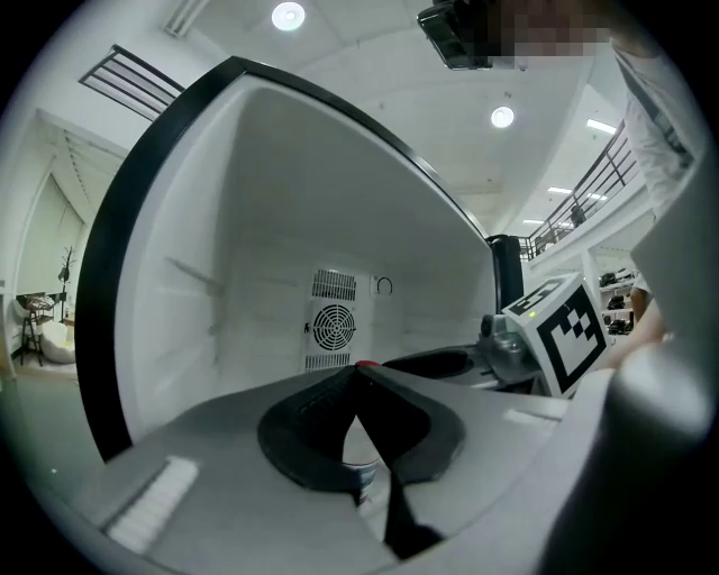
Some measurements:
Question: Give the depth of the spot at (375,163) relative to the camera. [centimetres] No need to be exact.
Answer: 12cm

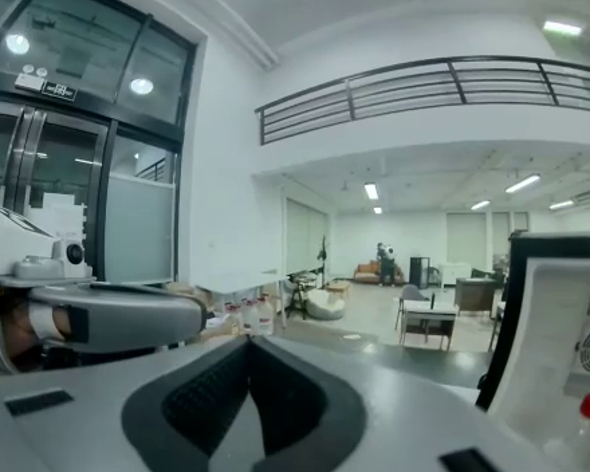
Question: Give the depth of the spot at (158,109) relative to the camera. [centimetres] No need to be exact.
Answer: 195cm

